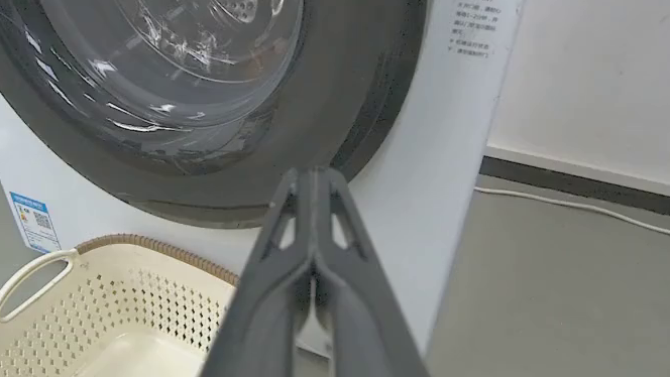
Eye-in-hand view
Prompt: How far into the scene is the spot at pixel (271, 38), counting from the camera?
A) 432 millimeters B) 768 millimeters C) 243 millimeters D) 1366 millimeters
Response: A) 432 millimeters

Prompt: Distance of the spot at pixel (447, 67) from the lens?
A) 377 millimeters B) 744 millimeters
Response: A) 377 millimeters

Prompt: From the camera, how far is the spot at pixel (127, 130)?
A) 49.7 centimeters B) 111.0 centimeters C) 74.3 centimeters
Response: A) 49.7 centimeters

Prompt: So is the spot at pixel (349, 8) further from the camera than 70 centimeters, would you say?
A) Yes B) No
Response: B) No

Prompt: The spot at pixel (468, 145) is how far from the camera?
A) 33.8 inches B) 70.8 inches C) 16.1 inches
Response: C) 16.1 inches

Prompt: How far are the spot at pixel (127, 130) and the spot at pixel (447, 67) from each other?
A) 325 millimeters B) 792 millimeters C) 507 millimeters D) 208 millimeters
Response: A) 325 millimeters

